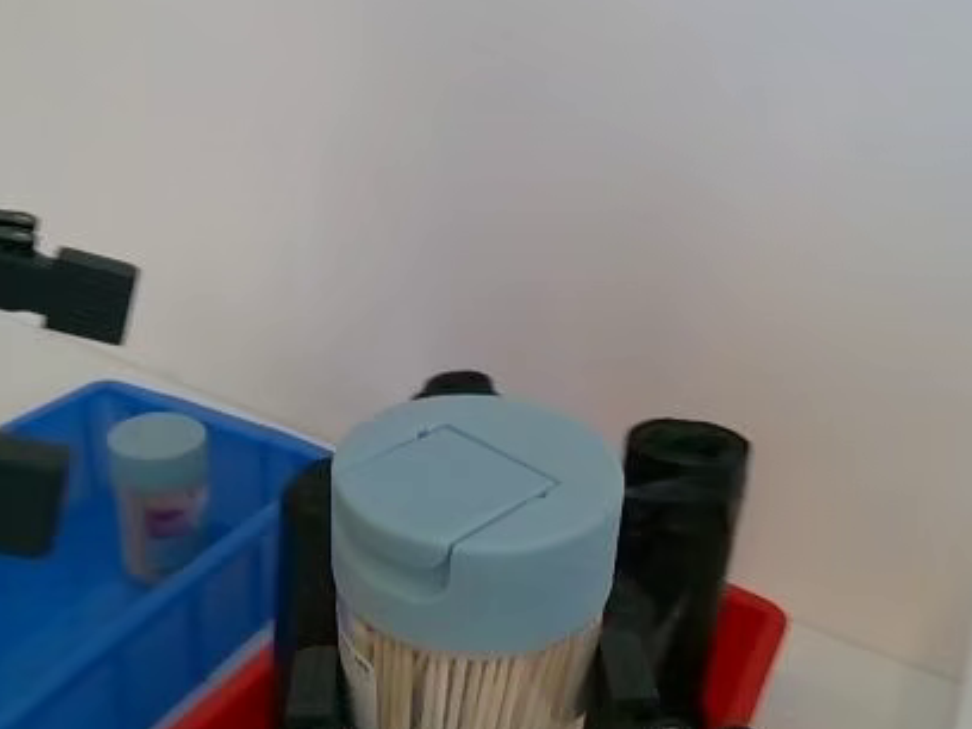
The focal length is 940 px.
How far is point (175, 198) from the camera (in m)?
0.658
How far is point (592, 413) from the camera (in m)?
0.549
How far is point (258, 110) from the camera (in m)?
0.593
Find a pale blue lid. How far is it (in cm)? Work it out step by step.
Pixel: (475, 501)
Edge pixels: (334, 525), (618, 525)
Size in pixels = 618 - 334 = 284 px
Real size ≈ 4.3 cm
Depth = focal length × real size / size in pixels = 940 × 4.3 / 284 = 14.2 cm
